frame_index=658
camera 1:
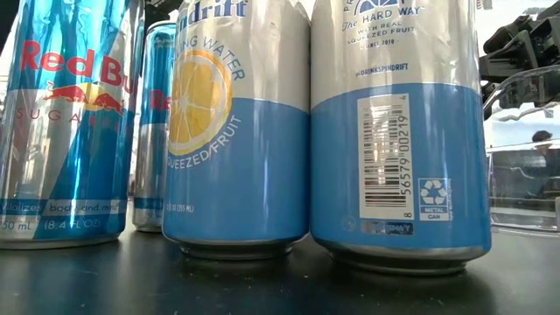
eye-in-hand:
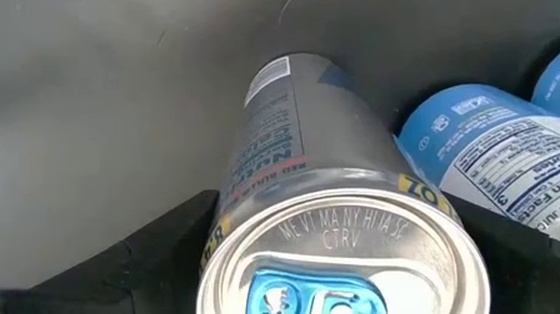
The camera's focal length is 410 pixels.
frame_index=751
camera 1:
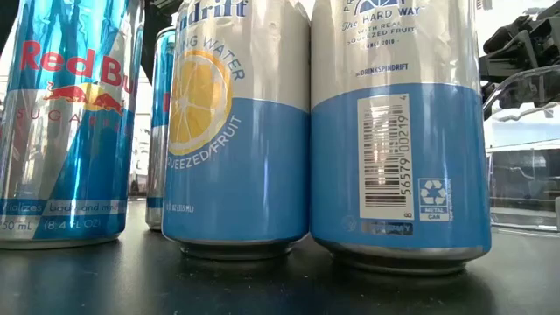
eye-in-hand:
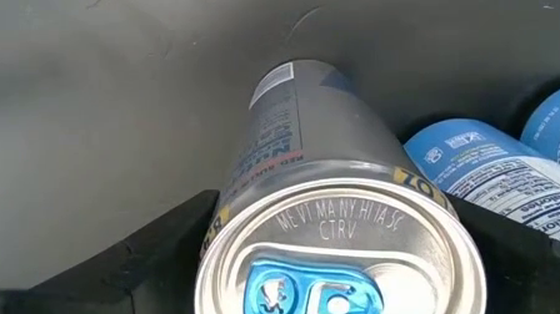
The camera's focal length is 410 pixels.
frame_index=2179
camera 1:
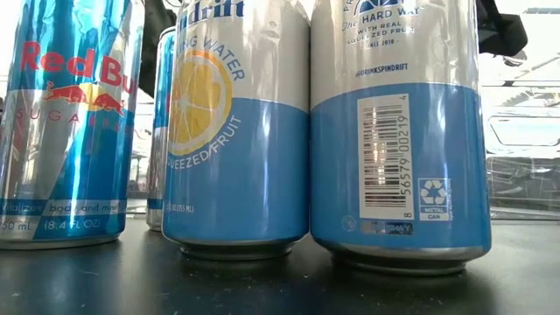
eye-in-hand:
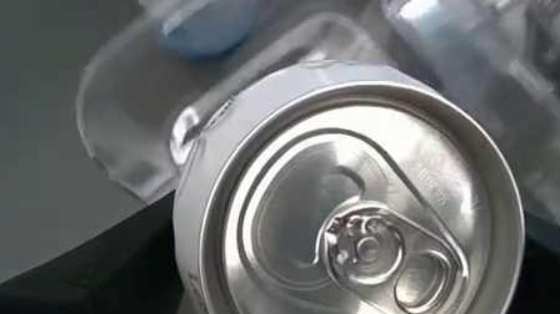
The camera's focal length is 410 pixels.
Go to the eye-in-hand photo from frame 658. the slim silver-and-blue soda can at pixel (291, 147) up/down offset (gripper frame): 26 mm up
